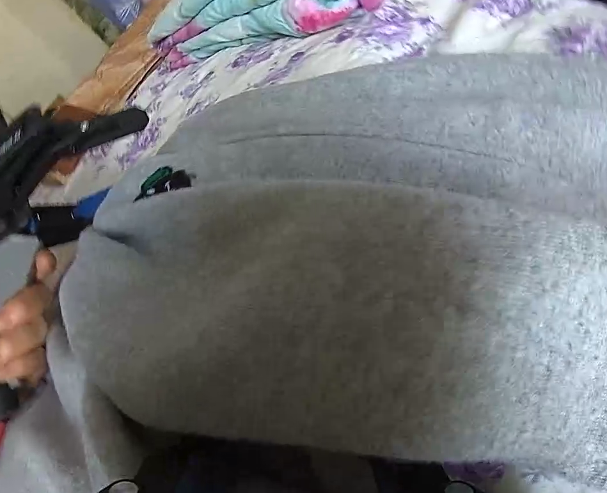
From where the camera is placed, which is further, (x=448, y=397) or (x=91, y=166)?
(x=91, y=166)

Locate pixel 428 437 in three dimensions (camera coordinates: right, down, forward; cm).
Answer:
(2.8, 4.0, 7.5)

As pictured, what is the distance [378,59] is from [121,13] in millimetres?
1364

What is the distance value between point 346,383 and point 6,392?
207mm

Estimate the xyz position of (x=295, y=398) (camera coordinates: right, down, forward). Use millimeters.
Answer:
(-2, 35, 88)

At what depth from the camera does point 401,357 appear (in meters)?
0.082

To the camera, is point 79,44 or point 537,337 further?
point 79,44

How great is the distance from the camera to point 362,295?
9.2cm

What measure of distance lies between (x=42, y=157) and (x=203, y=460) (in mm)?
182

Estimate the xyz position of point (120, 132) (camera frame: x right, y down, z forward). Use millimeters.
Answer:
(-105, -70, 206)

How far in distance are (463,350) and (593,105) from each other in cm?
14.1

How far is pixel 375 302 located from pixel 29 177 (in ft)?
0.652

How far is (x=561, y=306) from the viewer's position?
0.239ft

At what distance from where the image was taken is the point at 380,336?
3.39 inches

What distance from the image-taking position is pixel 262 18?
33.9 centimetres

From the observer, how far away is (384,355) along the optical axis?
84 millimetres

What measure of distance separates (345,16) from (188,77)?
232mm

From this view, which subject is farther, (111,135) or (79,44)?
(79,44)

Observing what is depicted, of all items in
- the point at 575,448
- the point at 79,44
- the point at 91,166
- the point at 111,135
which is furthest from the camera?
the point at 79,44

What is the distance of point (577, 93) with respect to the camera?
5.49 inches

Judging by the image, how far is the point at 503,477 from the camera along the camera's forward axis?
3.06 inches

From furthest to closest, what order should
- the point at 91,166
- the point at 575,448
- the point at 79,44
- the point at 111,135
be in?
1. the point at 79,44
2. the point at 91,166
3. the point at 111,135
4. the point at 575,448

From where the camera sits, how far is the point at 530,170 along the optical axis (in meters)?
0.125
